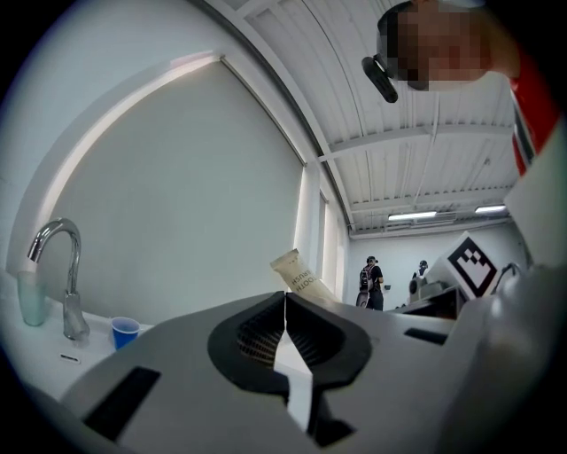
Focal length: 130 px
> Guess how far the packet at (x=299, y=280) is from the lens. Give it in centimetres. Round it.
around 16 cm
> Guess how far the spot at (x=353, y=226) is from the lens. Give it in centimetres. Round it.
around 372 cm
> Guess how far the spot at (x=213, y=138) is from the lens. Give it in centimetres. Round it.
around 67 cm
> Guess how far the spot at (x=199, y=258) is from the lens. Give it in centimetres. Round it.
around 58 cm
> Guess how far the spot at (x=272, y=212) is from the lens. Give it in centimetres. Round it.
around 111 cm
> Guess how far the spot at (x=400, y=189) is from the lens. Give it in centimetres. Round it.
around 219 cm
